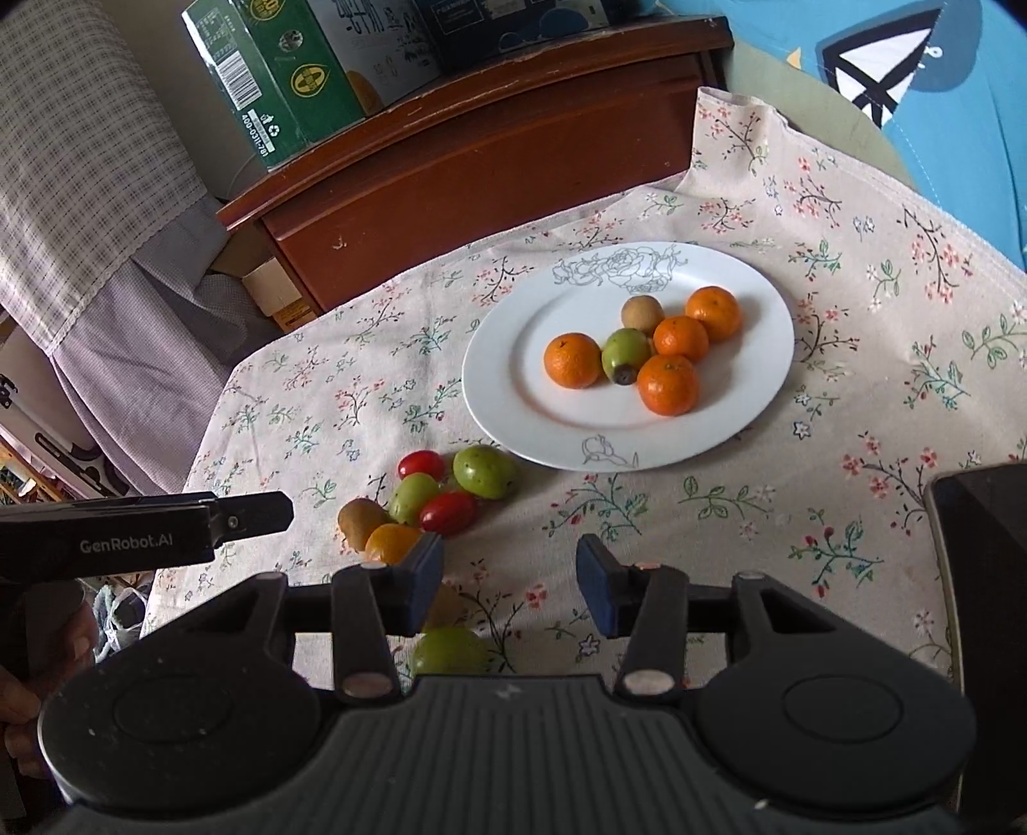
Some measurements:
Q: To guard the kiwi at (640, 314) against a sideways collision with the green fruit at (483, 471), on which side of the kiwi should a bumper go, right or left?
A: left
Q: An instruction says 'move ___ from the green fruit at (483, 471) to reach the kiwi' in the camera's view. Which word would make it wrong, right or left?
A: left
